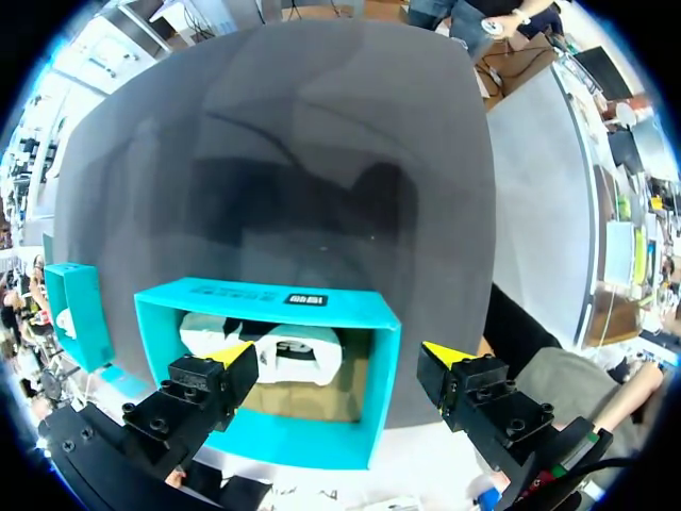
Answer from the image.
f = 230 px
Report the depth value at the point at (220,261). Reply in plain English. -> That's 0.363 metres.
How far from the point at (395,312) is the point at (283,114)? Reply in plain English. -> ~0.405 metres
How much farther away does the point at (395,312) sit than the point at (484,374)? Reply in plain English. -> Depth difference is 0.309 metres.
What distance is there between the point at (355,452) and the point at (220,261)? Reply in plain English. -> roughly 0.434 metres
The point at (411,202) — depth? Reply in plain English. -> Estimated at 0.354 metres.
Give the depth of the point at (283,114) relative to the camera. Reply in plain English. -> Somewhere near 0.336 metres.
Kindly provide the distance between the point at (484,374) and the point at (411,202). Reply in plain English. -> It's about 0.328 metres.
